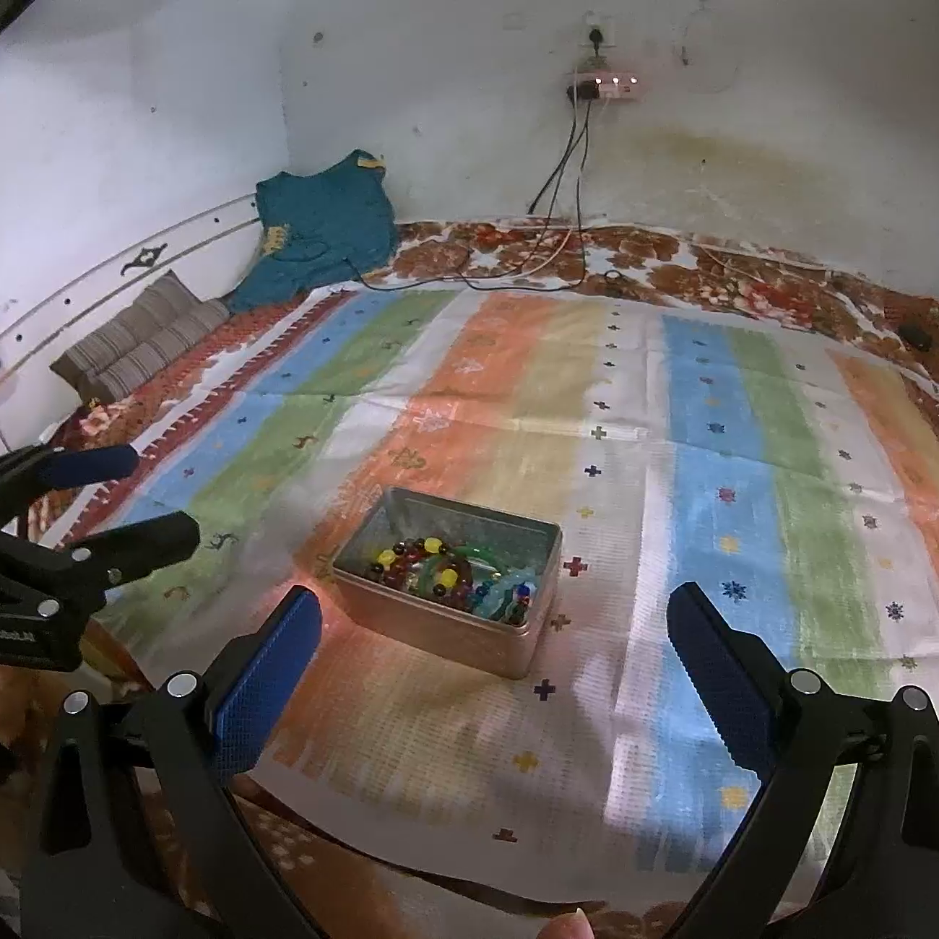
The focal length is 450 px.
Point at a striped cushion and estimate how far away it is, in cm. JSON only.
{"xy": [191, 327], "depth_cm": 72.7}
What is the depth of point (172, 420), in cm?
53.2
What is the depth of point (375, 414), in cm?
51.3
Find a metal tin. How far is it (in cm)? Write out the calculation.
Pixel: (521, 542)
Endpoints: (421, 649), (467, 504)
Size in pixels = sqrt((467 - 421)**2 + (649 - 504)**2) = 152 px
Actual size ~ 11.0 cm
Distance from the camera = focal length * actual size / size in pixels = 450 * 11.0 / 152 = 32.6 cm
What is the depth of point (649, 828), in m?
0.18
